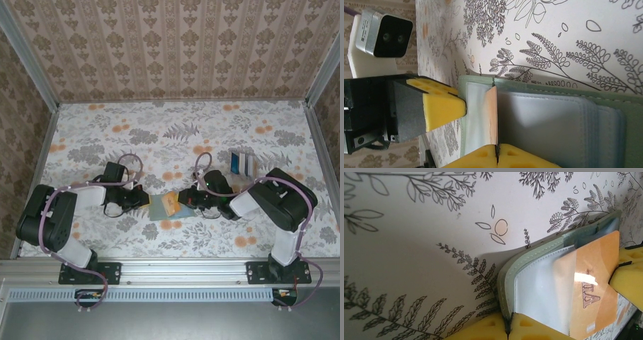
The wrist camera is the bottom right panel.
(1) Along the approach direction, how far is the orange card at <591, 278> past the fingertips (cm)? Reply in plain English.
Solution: The orange card at <591, 278>: 4.2 cm.
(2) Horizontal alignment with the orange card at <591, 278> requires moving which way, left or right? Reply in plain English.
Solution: For the orange card at <591, 278>, it's right.
